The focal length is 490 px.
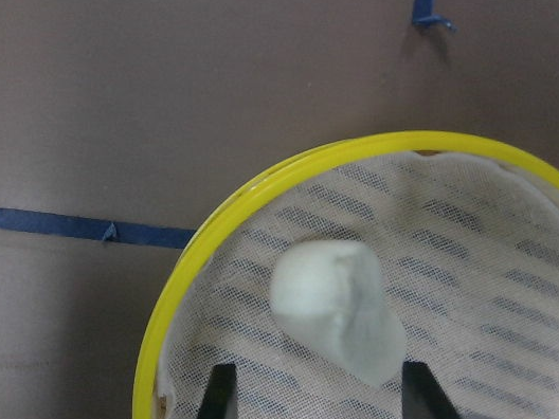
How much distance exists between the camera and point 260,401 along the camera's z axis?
0.220m

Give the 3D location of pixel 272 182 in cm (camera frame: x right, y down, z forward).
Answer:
(-0.3, -1.0, 18.4)

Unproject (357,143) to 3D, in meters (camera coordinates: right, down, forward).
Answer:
(0.030, -0.026, 0.191)

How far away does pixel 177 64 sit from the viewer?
236 millimetres

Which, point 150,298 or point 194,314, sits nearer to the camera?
point 194,314

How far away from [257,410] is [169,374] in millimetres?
44

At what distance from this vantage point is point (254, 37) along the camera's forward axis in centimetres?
23.9

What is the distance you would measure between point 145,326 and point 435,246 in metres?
0.145

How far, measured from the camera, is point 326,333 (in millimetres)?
213

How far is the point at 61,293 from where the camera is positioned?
23.7cm

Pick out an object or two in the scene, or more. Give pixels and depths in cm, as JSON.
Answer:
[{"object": "bun", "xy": [337, 310], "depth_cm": 21.2}]

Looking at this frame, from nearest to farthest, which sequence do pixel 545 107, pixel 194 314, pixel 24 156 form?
pixel 194 314, pixel 24 156, pixel 545 107

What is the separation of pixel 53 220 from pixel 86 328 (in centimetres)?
5.5

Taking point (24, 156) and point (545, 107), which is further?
point (545, 107)

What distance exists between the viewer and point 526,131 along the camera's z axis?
10.09 inches

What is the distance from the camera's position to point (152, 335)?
0.185 metres

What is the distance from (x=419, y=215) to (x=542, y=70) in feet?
0.358

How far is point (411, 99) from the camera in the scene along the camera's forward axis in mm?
249
